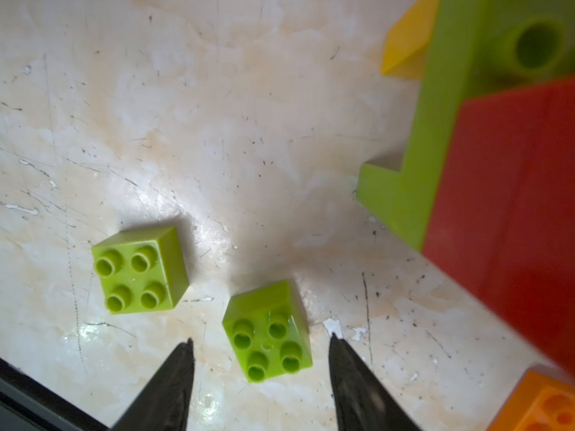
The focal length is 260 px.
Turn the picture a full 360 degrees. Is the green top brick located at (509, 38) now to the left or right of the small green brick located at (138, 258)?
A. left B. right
B
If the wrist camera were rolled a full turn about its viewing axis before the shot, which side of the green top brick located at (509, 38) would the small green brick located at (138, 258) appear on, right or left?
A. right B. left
B
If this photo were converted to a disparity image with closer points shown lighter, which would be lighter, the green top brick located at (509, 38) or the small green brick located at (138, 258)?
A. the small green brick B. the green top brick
B
